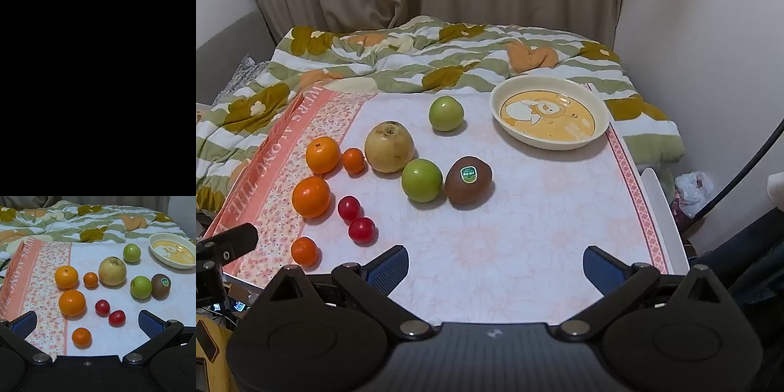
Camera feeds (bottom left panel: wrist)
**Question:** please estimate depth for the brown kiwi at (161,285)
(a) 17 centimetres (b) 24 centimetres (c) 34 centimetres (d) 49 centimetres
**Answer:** c

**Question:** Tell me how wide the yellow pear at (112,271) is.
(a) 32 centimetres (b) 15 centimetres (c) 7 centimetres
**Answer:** c

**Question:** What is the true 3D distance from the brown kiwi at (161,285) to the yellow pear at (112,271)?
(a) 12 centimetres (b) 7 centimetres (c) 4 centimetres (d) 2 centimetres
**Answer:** a

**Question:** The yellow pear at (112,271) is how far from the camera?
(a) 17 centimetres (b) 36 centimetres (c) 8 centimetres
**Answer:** b

